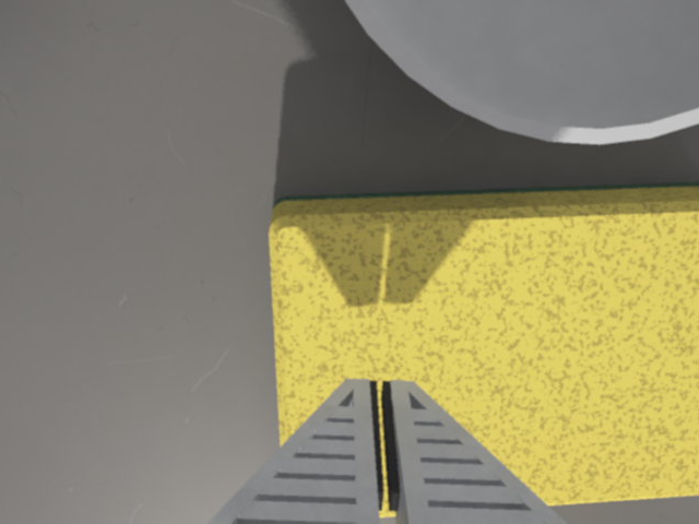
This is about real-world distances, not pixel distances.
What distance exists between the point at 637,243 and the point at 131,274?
118 millimetres

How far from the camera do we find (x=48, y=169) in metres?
0.150

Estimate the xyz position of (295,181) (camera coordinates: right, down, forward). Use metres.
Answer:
(-0.013, -0.020, 0.156)

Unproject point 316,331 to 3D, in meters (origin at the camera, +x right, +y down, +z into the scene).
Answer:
(-0.007, 0.015, 0.136)

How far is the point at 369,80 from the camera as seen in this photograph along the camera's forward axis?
151mm

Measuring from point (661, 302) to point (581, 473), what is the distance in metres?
0.044

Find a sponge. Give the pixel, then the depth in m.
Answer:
(543,323), 0.140 m

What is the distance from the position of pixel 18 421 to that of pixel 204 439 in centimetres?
4.8

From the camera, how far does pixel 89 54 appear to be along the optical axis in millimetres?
144

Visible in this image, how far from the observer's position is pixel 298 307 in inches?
5.29

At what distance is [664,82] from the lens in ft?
0.448

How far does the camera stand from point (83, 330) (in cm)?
16.1

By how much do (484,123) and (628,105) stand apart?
3.4 cm

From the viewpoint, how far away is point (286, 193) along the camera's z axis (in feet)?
0.513

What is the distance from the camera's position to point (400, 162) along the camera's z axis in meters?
0.157
